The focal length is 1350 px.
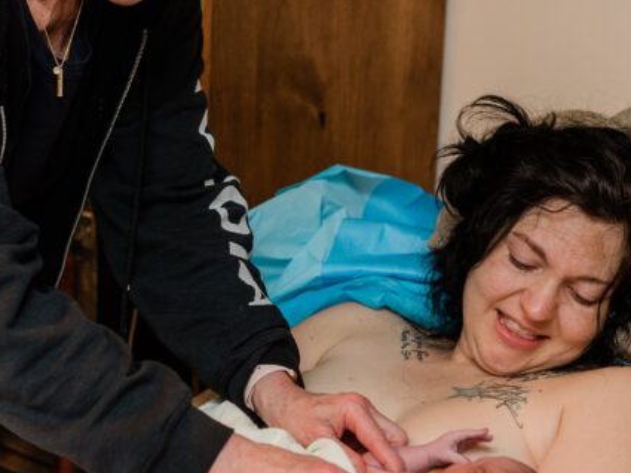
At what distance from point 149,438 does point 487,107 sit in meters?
1.18

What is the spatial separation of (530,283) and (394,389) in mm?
214

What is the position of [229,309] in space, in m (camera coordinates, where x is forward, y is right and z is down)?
(1.63, -0.10, 0.09)

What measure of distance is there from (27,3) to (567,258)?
2.33 feet

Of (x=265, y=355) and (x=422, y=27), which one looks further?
(x=422, y=27)

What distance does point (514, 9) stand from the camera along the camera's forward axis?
2.35 meters

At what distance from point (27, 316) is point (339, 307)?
0.70m

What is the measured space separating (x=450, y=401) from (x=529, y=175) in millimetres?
316

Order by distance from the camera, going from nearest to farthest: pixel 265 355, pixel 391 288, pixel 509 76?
1. pixel 265 355
2. pixel 391 288
3. pixel 509 76

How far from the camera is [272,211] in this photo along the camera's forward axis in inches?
79.3

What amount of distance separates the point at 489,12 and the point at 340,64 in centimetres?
29

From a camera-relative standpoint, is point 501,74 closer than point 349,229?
No

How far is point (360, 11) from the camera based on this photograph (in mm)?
2309

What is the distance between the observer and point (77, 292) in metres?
2.37

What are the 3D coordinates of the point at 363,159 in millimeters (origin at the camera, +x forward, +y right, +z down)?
(2374, 83, -136)

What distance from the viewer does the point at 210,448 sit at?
4.23 feet

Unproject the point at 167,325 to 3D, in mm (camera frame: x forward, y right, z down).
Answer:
(1654, -183, 110)

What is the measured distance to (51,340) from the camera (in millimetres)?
1253

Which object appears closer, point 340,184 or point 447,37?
point 340,184

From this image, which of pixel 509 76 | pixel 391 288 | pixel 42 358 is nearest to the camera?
pixel 42 358

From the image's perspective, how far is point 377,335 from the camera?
183 cm

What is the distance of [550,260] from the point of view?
5.46 feet

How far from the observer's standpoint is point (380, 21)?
234 centimetres
